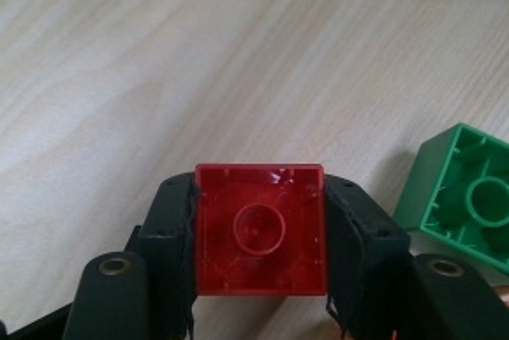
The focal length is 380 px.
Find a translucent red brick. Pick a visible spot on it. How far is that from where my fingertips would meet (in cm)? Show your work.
Where the fingertips would meet: at (256, 212), depth ≈ 11.4 cm
Translucent red brick: at (258, 258), depth ≈ 8.7 cm
Forward = object depth − fingertip depth = 8.7 − 11.4 = -2.7 cm
Right of the fingertips ≈ -0.2 cm
Down from the fingertips ≈ 0.9 cm
Total distance = √(forward² + right² + down²) = √((-2.7)² + (-0.2)² + 0.9²) = 2.9 cm
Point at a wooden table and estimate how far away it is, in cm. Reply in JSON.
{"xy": [27, 108], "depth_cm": 12.6}
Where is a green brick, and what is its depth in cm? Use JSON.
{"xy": [508, 214], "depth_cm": 9.9}
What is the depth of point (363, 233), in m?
0.072
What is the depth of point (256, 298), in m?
0.117
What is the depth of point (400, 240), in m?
0.070
